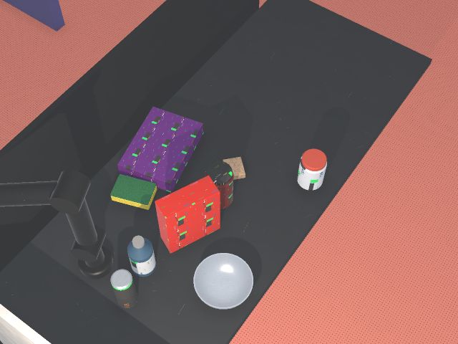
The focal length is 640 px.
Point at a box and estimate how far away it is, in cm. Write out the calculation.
Location: (189, 213)
Edge pixels: (160, 228), (220, 198)
Size in the image = √((220 - 160)² + (228 - 198)²) = 67 px
Real size ≈ 17.9 cm
Distance from the camera = focal length · real size / size in the image = 640 · 17.9 / 67 = 171.0 cm
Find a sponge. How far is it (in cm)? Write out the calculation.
Location: (134, 191)
Edge pixels: (113, 186), (153, 196)
Size in the image = √((153 - 113)² + (196 - 186)²) = 41 px
Real size ≈ 11.9 cm
Distance from the camera = focal length · real size / size in the image = 640 · 11.9 / 41 = 185.8 cm
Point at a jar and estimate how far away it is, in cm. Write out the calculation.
Location: (312, 169)
Edge pixels: (299, 166), (324, 172)
Size in the image = √((324 - 299)² + (172 - 166)²) = 26 px
Real size ≈ 7.2 cm
Distance from the camera = focal length · real size / size in the image = 640 · 7.2 / 26 = 177.2 cm
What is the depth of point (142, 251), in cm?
163.6
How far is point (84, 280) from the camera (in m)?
1.72
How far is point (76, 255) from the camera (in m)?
1.63
